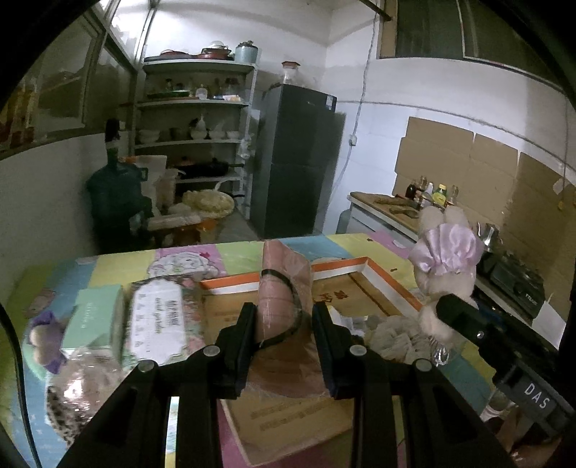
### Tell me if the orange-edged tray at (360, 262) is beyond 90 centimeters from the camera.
No

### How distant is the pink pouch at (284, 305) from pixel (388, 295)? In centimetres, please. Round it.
About 29 centimeters

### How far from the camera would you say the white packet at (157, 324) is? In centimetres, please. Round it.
About 17 centimeters

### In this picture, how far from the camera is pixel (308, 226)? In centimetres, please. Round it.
About 235 centimeters

